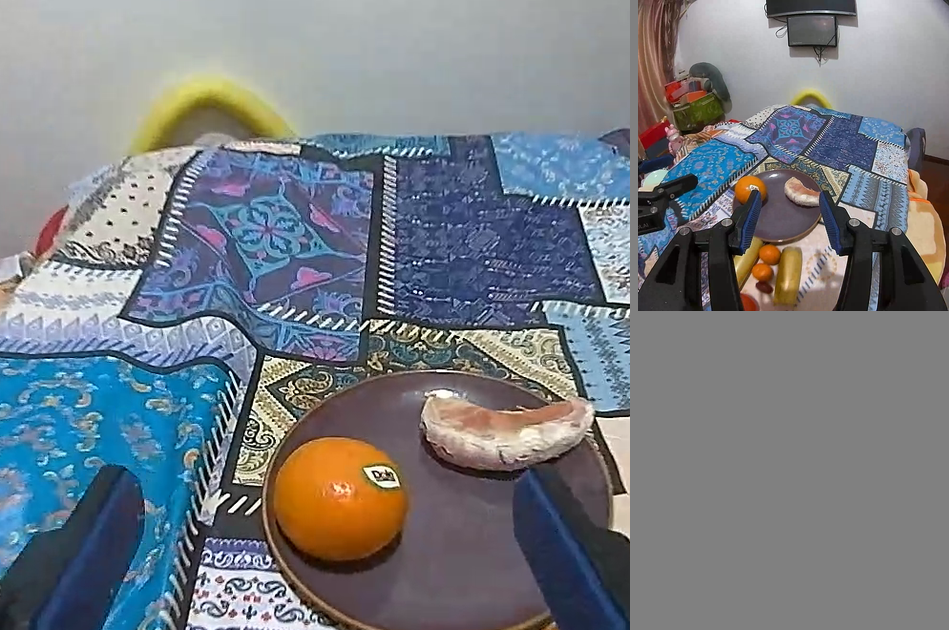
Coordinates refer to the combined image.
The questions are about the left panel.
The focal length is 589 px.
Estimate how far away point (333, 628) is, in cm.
25.9
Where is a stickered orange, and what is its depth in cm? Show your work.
Pixel: (341, 498)
Opposite edges: (266, 501), (408, 501)
Size in the image = 408 - 266 = 142 px
Real size ≈ 6.9 cm
Depth = focal length * real size / size in the image = 589 * 6.9 / 142 = 28.6 cm
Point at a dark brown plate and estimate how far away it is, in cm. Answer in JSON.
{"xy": [453, 580], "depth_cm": 27.6}
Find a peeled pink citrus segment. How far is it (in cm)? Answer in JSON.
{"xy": [506, 430], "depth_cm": 32.9}
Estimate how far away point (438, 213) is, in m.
0.58
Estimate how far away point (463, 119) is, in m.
1.42
